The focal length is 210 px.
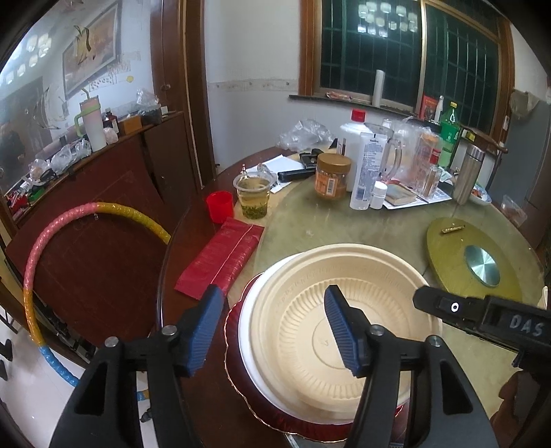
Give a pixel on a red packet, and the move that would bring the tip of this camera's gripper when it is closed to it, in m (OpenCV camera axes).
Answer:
[220,261], offset (-0.082, 0.009, 0.188)

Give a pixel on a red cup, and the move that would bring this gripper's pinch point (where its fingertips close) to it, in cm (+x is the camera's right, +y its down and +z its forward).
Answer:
(219, 205), offset (-10.3, -8.7, 26.3)

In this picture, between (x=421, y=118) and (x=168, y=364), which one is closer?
(x=168, y=364)

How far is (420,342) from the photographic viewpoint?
68 mm

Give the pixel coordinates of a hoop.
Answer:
(34, 261)

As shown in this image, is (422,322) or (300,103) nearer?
(422,322)

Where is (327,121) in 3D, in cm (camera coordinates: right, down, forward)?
(40.1, -83.3, 140.1)

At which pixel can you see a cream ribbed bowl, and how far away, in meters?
[344,275], 0.189 meters

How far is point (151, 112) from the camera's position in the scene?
2.858ft

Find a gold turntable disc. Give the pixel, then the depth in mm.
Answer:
(447, 251), 320 mm

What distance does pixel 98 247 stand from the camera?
0.668 m

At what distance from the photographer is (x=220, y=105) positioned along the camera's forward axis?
59.01 inches

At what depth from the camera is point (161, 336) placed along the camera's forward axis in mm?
72

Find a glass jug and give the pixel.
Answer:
[385,155]

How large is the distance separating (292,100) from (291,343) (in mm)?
1619

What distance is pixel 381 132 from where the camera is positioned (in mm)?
406

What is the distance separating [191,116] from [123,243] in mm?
1072

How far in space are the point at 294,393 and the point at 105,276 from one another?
3.156 feet

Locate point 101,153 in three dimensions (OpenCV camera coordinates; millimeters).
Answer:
(-749, -348, 649)

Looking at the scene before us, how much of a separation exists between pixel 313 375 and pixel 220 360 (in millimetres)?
134

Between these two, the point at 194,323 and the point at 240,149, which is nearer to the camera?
the point at 194,323

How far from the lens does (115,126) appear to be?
720mm

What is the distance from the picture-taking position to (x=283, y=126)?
1.510m
